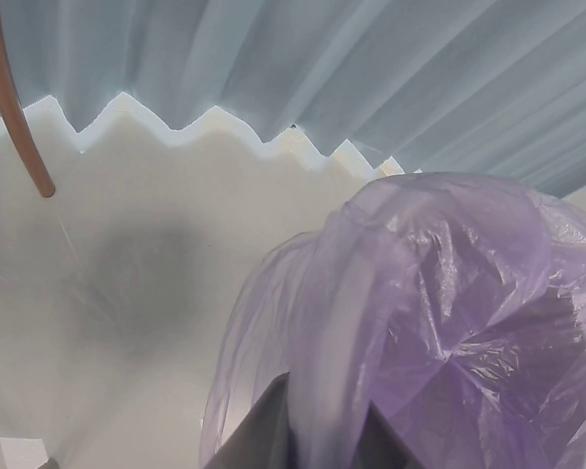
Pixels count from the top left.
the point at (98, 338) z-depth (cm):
31
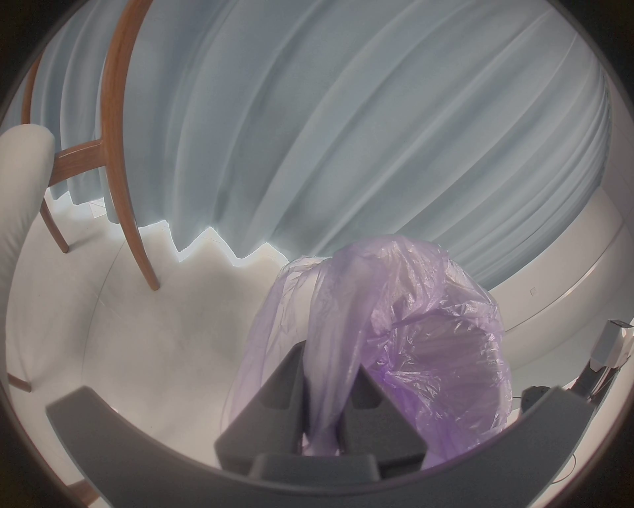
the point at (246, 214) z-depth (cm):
42
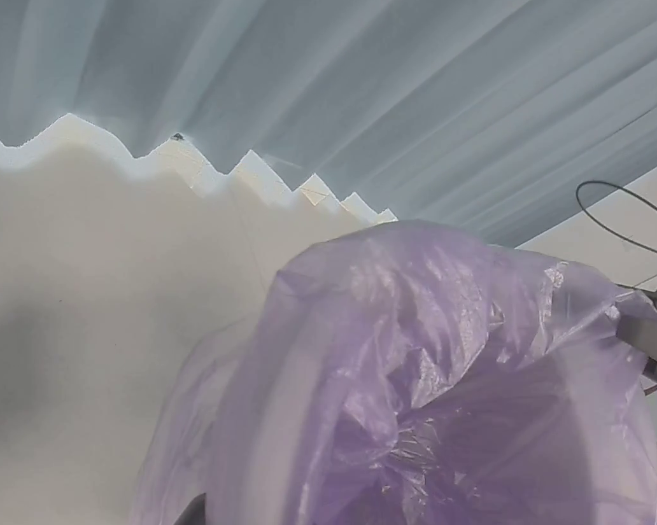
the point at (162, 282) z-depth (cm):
44
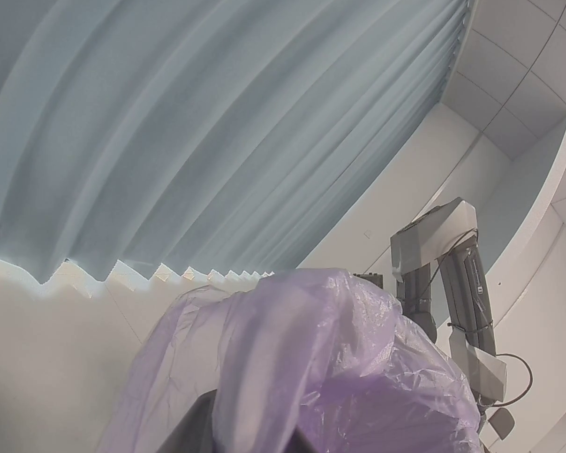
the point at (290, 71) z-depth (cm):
67
